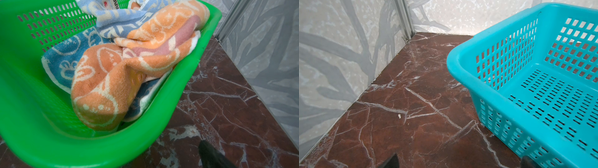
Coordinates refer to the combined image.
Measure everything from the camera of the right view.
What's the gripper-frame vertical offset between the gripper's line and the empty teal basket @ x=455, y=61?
5.6 cm up
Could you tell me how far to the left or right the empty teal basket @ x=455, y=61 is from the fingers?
0.2 cm to the left
